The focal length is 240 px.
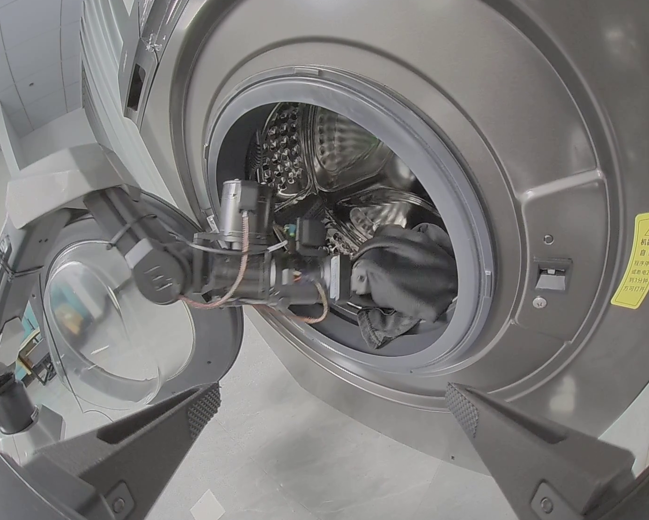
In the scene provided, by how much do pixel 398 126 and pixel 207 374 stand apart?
0.500 m

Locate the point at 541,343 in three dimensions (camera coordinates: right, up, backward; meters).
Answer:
(0.144, -0.055, -0.123)

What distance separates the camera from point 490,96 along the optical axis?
7.9 cm

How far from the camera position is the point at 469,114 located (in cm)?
9.1

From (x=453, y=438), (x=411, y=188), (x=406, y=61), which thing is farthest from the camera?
(x=411, y=188)

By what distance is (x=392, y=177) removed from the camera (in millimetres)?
449

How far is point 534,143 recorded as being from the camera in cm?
7.8

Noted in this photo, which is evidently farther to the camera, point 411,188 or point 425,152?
point 411,188

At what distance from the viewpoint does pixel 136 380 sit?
15.46 inches

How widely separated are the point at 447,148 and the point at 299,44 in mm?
107

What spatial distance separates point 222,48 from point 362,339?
34.4 centimetres

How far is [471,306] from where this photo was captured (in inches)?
5.74

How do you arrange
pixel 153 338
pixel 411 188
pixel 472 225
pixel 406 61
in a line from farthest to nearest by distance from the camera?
pixel 411 188
pixel 153 338
pixel 472 225
pixel 406 61

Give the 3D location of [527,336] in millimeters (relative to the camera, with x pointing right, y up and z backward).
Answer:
(136, -51, -129)

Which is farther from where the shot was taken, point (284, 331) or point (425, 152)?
point (284, 331)

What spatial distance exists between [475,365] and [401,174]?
0.366m

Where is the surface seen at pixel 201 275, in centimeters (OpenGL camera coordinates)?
(-11.2, -1.4, -20.8)

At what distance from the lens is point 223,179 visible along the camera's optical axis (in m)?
0.266

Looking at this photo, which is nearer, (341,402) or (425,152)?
(425,152)

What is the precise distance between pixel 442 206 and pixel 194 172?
30.8 cm

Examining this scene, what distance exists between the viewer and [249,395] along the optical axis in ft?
2.263

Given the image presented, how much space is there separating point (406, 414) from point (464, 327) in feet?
0.758

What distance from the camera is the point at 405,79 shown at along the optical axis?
0.099m
